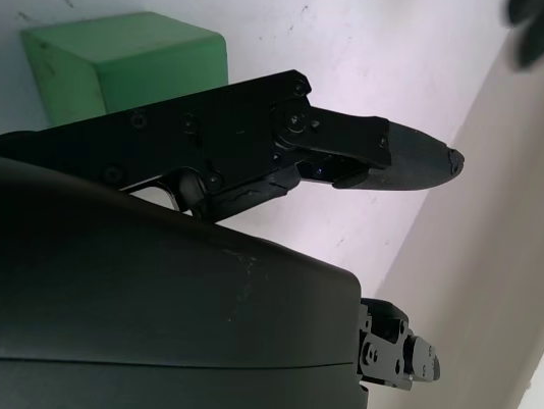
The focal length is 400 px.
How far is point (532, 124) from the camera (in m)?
0.708
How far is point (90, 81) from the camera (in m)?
0.117
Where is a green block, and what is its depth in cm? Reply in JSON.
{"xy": [97, 67], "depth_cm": 11.3}
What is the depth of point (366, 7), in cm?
29.8
